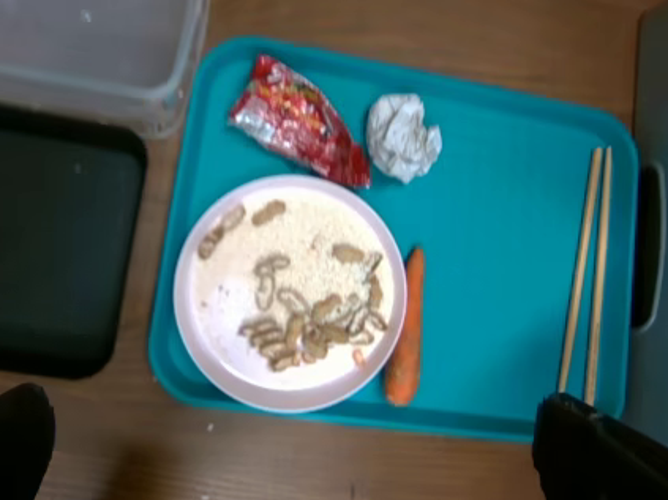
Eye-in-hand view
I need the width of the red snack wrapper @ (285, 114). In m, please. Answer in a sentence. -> The true width of the red snack wrapper @ (285, 114) is 0.056m.
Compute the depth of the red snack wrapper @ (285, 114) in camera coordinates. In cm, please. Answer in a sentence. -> From where the picture was taken, the red snack wrapper @ (285, 114) is about 42.2cm away.
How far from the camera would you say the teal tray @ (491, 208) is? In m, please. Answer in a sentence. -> The teal tray @ (491, 208) is at a depth of 0.462m.
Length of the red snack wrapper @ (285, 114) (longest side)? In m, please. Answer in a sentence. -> The estimate for the length of the red snack wrapper @ (285, 114) is 0.118m.
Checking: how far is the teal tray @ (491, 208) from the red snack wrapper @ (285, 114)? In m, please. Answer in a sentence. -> The red snack wrapper @ (285, 114) lies at a distance from the teal tray @ (491, 208) of about 0.204m.
